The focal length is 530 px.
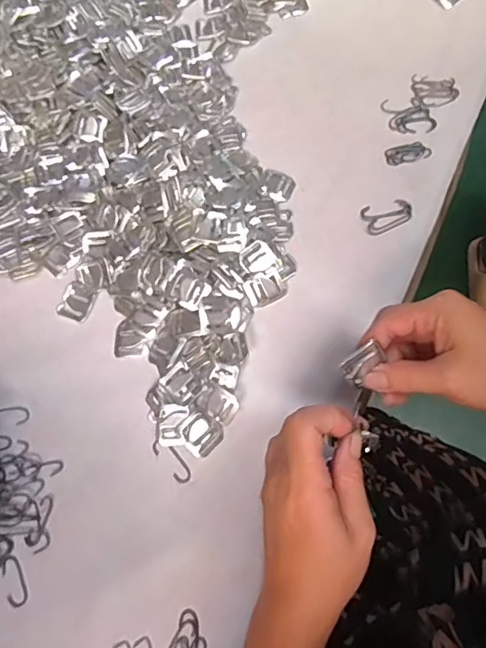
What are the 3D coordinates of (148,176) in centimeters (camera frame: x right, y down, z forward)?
(-9.2, -14.7, 51.6)

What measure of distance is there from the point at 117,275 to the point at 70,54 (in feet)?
0.84

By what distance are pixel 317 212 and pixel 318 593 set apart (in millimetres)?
333

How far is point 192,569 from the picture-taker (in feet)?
1.40

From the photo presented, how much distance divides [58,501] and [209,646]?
0.16 metres

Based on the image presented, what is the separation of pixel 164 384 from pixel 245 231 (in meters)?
0.16

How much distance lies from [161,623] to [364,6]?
64.7 cm

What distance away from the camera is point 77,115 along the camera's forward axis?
0.54 metres

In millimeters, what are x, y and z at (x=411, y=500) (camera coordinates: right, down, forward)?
(189, 195, 595)

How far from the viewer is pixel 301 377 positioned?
1.532ft

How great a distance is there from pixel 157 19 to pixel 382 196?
0.34 meters

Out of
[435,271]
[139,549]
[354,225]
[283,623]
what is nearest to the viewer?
[283,623]

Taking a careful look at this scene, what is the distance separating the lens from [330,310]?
475 millimetres

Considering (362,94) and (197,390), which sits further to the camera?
(362,94)

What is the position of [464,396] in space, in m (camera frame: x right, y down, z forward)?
(0.129, 0.041, 0.304)

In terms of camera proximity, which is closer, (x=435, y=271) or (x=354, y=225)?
(x=354, y=225)

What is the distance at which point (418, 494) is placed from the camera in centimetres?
60.6

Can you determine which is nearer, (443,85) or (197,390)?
(197,390)

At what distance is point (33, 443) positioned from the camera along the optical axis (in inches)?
18.40

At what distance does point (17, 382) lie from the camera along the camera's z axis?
488mm

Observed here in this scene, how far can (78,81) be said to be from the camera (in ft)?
1.76

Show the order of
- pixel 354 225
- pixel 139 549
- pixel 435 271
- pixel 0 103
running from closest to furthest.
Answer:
1. pixel 139 549
2. pixel 354 225
3. pixel 0 103
4. pixel 435 271

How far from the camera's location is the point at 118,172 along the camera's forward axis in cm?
52.0
